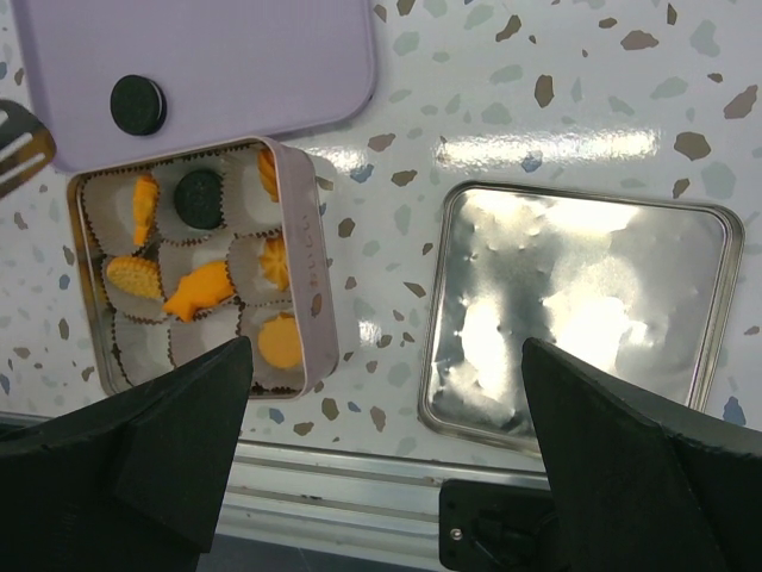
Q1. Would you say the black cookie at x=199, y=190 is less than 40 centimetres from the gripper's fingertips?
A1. Yep

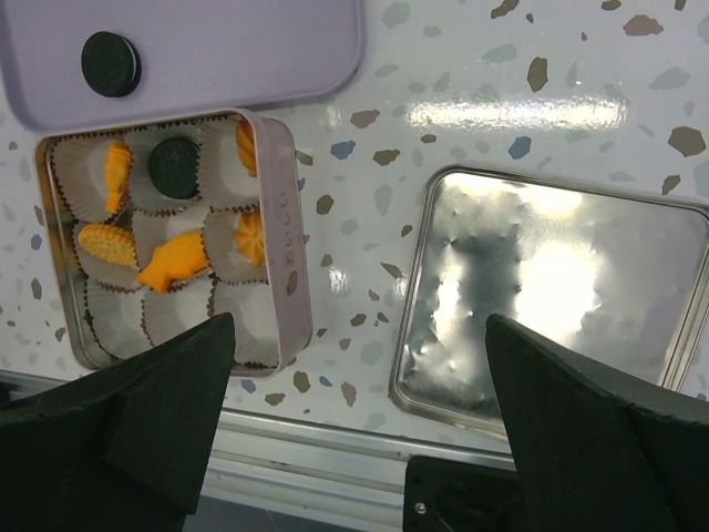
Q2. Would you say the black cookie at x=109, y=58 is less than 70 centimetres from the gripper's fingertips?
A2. Yep

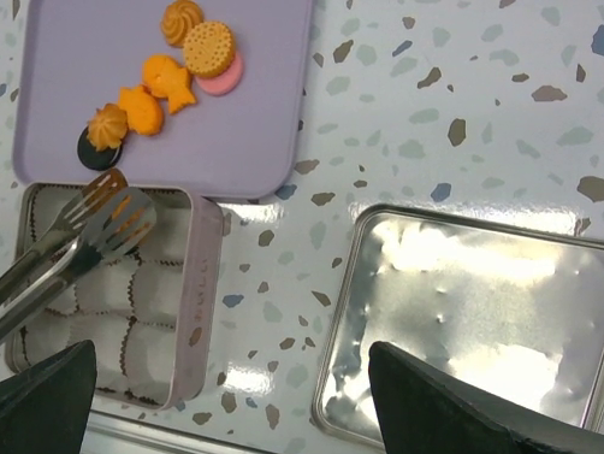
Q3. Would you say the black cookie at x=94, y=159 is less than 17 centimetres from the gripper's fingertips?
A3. Nope

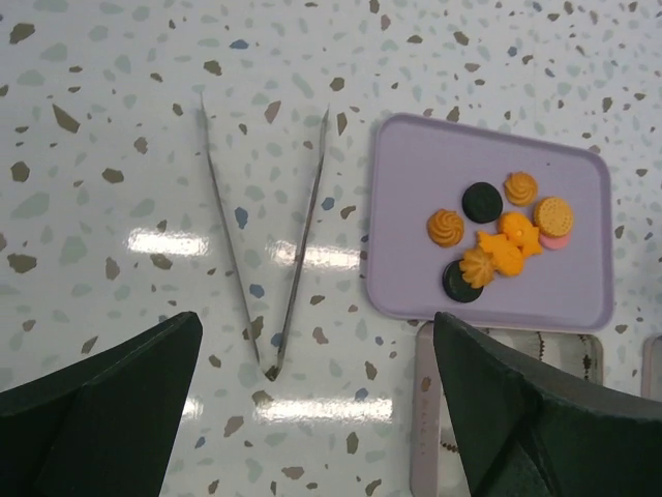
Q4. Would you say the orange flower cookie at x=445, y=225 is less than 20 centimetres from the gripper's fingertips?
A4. Nope

